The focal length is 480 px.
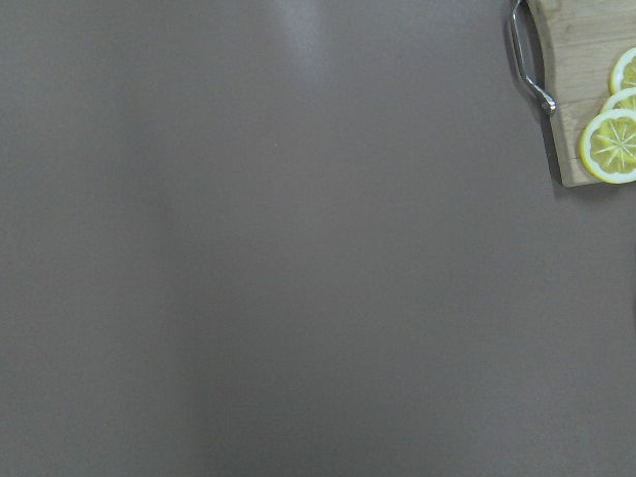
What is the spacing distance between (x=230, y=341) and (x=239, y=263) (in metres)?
0.06

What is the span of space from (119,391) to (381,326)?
0.21 m

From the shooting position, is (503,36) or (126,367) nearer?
(126,367)

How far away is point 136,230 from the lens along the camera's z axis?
1.231ft

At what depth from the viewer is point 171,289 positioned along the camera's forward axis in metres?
0.37

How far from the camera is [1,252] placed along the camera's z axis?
37.0 centimetres

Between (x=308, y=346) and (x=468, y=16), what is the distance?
0.30 m

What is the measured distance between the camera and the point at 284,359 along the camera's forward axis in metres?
0.37

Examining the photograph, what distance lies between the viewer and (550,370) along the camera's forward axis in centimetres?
38.1

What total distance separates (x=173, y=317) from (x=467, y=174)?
26.0cm

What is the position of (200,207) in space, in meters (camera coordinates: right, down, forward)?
(-0.093, -0.024, 0.378)

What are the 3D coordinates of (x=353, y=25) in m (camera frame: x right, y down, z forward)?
(0.029, -0.175, 0.391)

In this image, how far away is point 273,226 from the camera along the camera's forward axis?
380 millimetres

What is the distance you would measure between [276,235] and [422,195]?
121mm

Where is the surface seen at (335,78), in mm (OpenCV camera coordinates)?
(15, -130, 388)

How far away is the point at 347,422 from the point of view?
1.223ft

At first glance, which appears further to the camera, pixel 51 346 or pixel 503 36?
pixel 503 36

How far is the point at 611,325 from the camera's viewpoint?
1.263 ft

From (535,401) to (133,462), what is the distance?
0.32 meters

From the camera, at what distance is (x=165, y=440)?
0.37 metres
